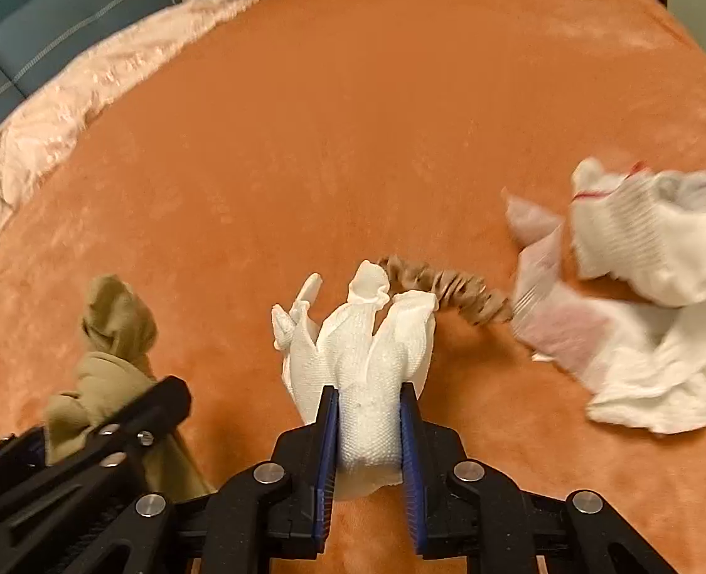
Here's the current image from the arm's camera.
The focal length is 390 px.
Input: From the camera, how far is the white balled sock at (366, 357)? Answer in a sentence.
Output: The distance between the lens and the white balled sock at (366, 357) is 131 mm.
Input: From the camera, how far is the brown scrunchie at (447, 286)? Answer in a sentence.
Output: The distance between the lens and the brown scrunchie at (447, 286) is 182 mm.
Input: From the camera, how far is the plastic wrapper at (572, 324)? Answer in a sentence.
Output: The distance between the lens and the plastic wrapper at (572, 324) is 190 mm.
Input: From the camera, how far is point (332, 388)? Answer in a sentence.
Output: The distance between the lens and point (332, 388) is 117 mm.
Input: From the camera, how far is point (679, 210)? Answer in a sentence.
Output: The distance between the lens and point (679, 210) is 142 mm.
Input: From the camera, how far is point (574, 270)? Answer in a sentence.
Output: The distance between the lens and point (574, 270) is 219 mm.
